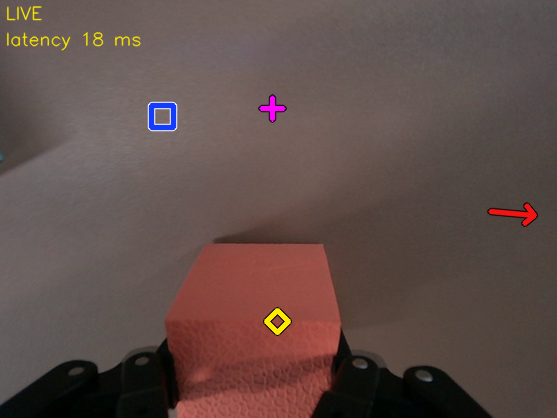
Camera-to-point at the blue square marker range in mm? 154 mm from the camera.
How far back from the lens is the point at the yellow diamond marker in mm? It's about 113 mm away.
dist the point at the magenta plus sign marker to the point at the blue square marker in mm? It comes to 51 mm.
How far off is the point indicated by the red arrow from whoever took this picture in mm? That's 165 mm.
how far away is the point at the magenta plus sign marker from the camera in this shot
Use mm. Approximately 151 mm.
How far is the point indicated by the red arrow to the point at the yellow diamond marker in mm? roughly 142 mm
